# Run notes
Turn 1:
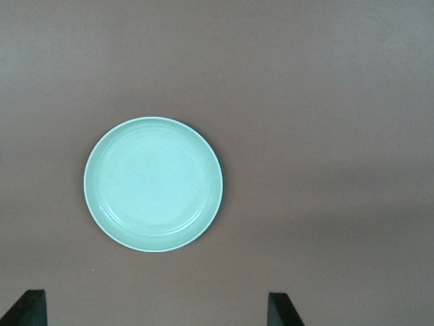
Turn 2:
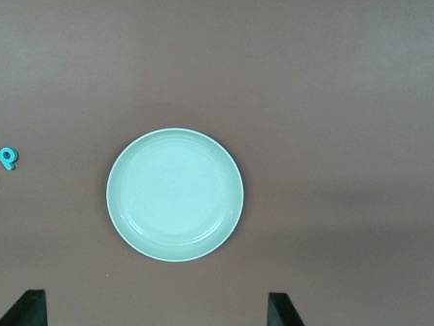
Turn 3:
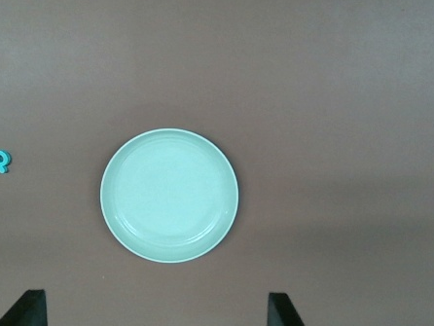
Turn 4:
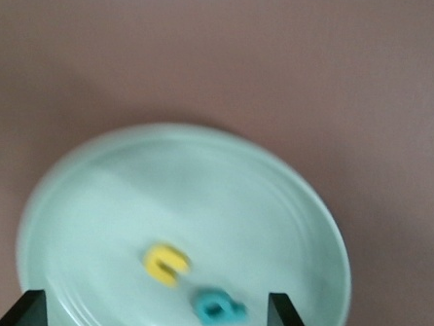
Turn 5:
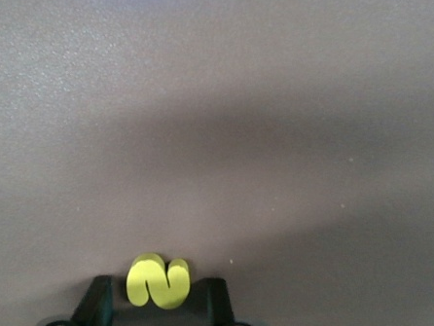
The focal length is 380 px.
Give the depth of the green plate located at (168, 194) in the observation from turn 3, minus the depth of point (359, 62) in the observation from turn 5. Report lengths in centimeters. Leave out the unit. 41.0
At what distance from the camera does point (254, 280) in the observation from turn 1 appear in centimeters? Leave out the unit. 59.0
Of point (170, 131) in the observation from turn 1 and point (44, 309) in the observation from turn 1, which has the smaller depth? point (44, 309) in the observation from turn 1
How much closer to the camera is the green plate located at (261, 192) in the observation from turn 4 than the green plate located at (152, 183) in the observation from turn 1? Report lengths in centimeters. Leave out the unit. 33.0
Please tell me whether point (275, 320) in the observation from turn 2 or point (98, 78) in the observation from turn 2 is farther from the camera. point (98, 78) in the observation from turn 2
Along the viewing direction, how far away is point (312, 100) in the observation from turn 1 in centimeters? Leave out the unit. 54.7
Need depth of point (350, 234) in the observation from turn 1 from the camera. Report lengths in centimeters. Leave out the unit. 58.5
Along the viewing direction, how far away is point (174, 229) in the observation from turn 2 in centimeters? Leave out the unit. 56.9
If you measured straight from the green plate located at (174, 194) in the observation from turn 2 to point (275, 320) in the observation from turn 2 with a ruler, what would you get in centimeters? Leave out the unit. 43.2
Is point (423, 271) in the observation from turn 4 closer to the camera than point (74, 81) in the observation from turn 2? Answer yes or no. yes
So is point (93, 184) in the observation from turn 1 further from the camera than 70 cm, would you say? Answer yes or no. no
